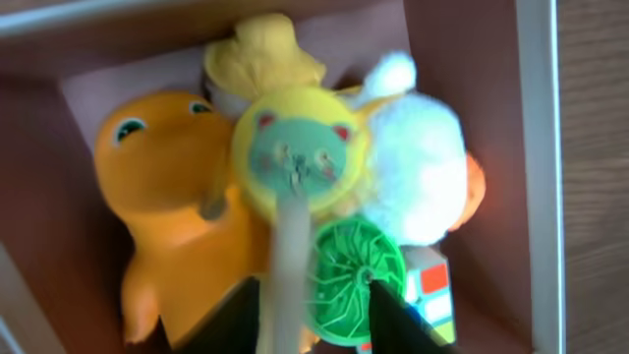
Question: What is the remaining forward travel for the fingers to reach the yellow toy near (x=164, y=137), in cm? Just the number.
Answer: 3.8

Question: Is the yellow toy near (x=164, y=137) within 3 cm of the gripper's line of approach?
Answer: No

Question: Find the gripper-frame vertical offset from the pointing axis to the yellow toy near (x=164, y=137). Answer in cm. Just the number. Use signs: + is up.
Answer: 3.5

